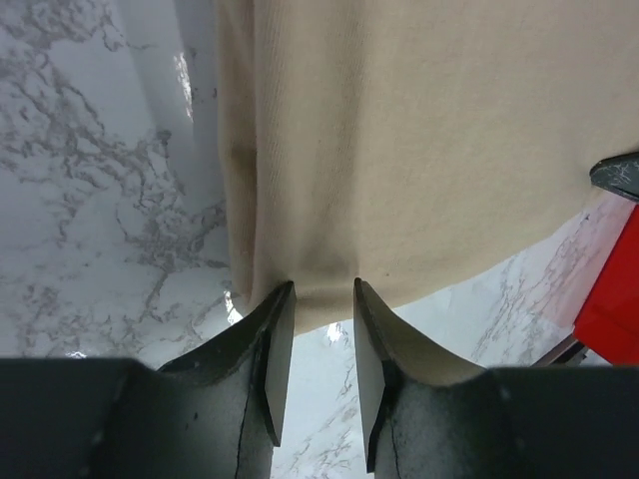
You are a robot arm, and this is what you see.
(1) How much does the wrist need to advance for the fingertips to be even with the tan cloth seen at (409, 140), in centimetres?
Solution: 3.5 centimetres
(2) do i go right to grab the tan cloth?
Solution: yes
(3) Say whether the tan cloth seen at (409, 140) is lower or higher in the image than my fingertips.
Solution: higher
